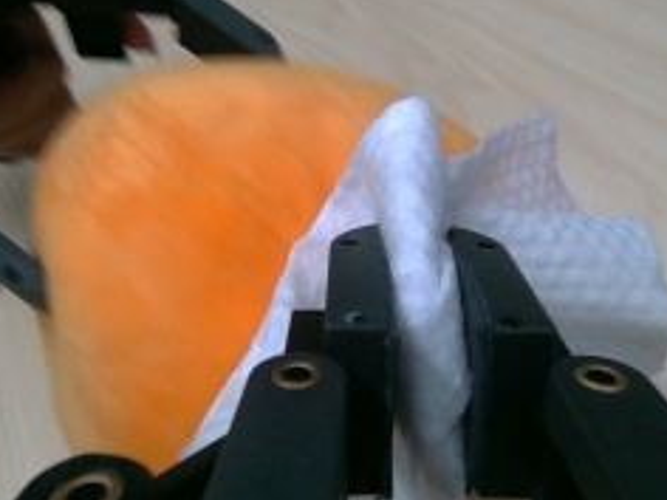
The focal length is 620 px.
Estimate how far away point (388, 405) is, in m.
0.074
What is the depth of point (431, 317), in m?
0.081
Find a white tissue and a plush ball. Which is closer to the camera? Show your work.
White tissue: at (419, 193), depth ≈ 9.2 cm
Plush ball: at (190, 173), depth ≈ 13.3 cm
Depths: 9.2 < 13.3
Closer to the camera: white tissue
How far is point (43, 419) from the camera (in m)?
0.209
